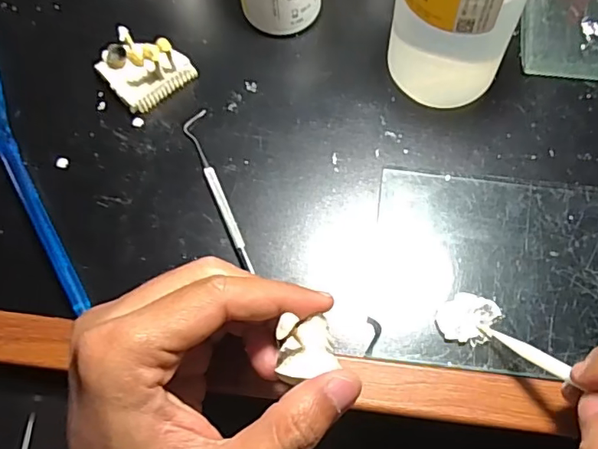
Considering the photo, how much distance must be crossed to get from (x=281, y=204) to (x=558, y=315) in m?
0.150

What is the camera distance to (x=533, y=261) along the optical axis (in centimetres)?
25.6

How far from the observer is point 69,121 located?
30.5cm

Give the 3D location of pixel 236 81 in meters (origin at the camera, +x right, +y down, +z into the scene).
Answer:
(-0.033, -0.075, 0.312)

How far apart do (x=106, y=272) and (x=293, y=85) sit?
0.143m

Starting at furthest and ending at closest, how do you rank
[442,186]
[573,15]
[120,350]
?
[573,15] > [442,186] > [120,350]

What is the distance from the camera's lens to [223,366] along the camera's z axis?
0.241 metres

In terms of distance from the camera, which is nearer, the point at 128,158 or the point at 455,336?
the point at 455,336

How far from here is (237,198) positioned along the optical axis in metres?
0.281

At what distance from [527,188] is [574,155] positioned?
0.118 ft

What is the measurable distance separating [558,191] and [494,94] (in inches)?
2.61

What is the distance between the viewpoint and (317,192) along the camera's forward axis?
0.926 feet

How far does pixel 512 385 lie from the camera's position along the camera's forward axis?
9.10 inches

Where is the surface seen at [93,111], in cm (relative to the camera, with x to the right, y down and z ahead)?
(-10.9, -5.7, 30.7)

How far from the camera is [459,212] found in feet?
0.886

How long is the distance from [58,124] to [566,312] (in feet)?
0.924

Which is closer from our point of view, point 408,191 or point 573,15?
point 408,191

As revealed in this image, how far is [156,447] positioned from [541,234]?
0.206 metres

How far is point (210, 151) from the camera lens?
0.294 m

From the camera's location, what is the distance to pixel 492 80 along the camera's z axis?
0.981ft

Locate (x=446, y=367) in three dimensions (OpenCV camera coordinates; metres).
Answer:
(0.070, 0.069, 0.238)

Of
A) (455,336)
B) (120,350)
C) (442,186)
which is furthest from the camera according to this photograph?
(442,186)

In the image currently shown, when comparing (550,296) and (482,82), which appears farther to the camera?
(482,82)
